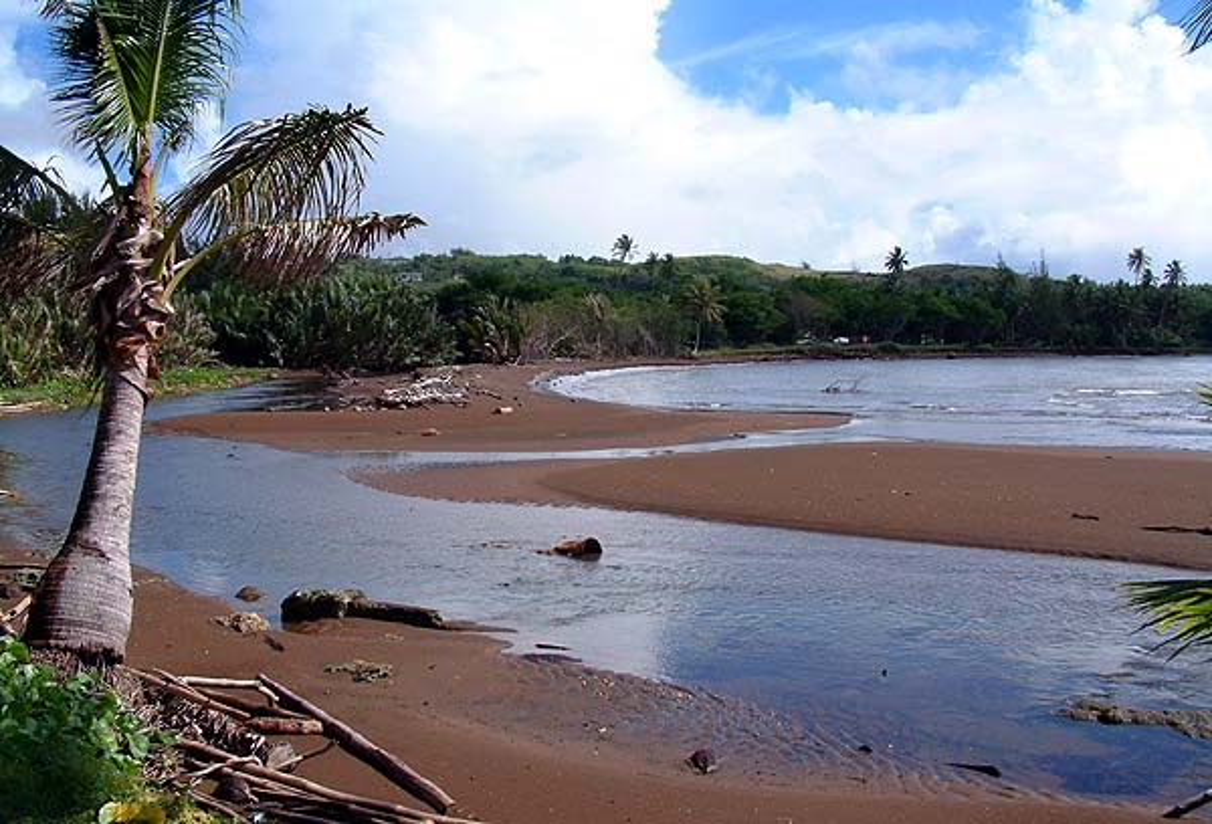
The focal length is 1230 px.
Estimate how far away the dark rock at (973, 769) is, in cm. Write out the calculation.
Edges: (949, 763), (1002, 775)
Real size ≈ 31.1 cm
Apparent size = √((1002 − 949)² + (775 − 763)²) = 54 px
Distance from the camera = focal length × real size / apparent size = 1230 × 31.1 / 54 = 708.4 cm
